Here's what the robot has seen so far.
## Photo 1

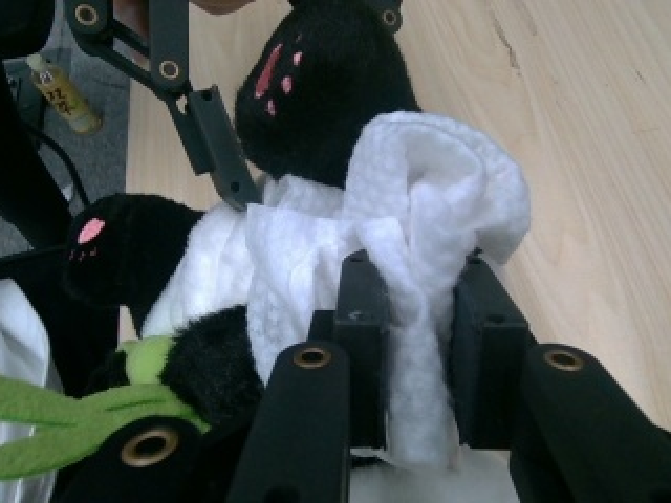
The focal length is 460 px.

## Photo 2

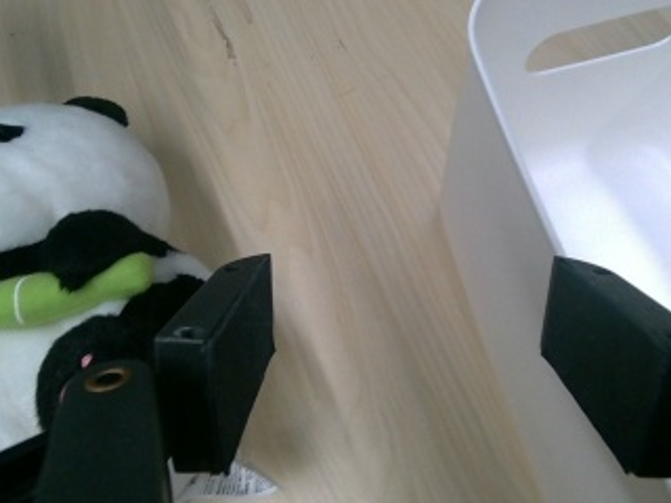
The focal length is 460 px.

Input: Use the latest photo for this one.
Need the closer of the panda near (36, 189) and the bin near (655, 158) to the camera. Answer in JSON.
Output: {"answer": "panda"}
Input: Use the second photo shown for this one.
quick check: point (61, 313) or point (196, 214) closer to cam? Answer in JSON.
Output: {"answer": "point (61, 313)"}
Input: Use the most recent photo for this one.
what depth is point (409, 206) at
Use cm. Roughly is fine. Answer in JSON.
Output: {"answer_cm": 29}
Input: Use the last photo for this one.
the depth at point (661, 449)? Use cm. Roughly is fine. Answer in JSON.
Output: {"answer_cm": 7}
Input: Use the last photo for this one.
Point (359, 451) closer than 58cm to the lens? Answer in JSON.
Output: {"answer": true}
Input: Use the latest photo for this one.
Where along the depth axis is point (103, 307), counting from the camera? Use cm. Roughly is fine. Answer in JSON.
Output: {"answer_cm": 18}
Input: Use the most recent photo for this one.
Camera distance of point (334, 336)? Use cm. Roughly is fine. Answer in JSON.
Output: {"answer_cm": 27}
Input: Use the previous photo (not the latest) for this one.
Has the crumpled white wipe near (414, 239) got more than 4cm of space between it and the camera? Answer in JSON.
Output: {"answer": true}
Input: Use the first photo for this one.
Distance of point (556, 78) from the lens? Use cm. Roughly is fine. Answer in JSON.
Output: {"answer_cm": 30}
